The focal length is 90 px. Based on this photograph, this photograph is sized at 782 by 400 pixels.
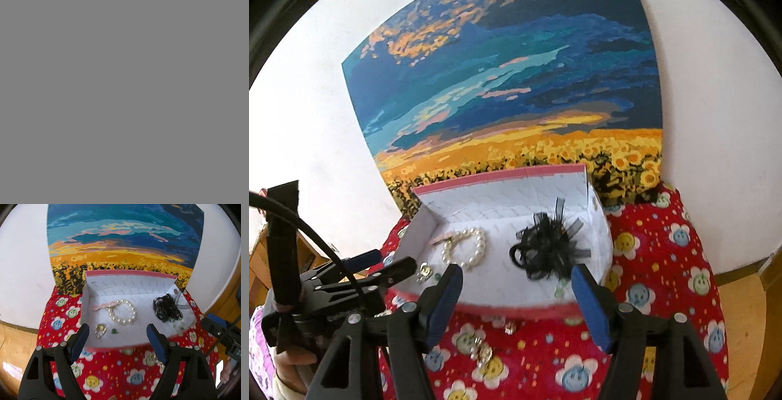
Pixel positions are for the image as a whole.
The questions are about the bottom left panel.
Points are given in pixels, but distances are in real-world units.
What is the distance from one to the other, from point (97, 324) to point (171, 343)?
17.6 cm

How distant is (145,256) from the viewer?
23.0 centimetres

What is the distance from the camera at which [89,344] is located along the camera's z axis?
17.9 centimetres

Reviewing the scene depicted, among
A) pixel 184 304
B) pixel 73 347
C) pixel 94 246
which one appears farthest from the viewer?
pixel 184 304

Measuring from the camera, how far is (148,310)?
0.258 m

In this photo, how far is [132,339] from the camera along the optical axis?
0.198m

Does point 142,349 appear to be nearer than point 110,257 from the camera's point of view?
Yes

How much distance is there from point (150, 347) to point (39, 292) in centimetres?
47.0

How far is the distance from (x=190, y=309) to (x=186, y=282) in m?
0.159

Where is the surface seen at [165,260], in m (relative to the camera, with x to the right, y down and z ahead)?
(0.146, -0.123, 0.241)

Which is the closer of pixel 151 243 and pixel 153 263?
pixel 151 243

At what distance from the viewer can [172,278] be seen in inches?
10.06

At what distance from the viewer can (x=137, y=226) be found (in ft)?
0.558

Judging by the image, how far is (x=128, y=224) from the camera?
166 millimetres

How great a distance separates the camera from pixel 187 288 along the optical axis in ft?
1.322

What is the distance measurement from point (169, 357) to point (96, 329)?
17.3 centimetres

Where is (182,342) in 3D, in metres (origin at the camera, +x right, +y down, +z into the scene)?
(0.180, 0.117, 0.193)
